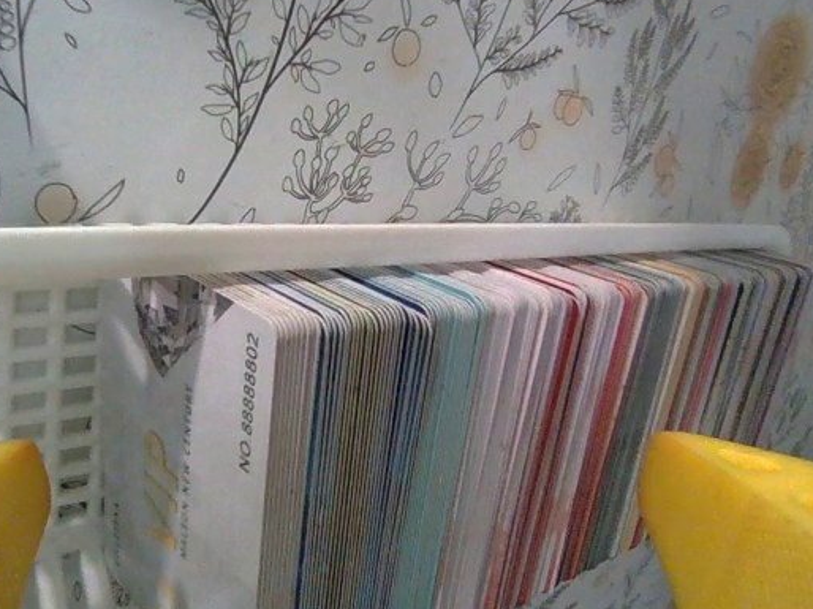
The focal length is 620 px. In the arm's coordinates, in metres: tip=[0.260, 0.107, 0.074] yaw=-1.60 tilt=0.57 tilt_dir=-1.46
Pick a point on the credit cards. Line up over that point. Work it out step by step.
Credit cards: at (491, 424)
Where the gripper would land: (320, 442)
Error right in the picture ≈ 0.038 m
Error up in the picture ≈ -0.012 m, after correcting for the viewing angle (in raw pixels, the point is above the landing spot)
Picture right, in the arm's axes = (cos(yaw), sin(yaw)) = (cos(-1.60), sin(-1.60)) = (-0.029, -1.000)
Picture up, in the arm's axes = (-sin(yaw), cos(yaw)) = (1.000, -0.029)
Move = error right × picture right + error up × picture up = 0.038 × (-0.029, -1.000) + (-0.012) × (1.000, -0.029) = (-0.013, -0.038) m
Target = tip + move = (0.260, 0.107) + (-0.013, -0.038) = (0.247, 0.069) m
Length of the move = √((-0.013)² + (-0.038)²) = 0.040 m
Lined up already (within 0.02 m)? 0.040 ≥ 0.02, so no
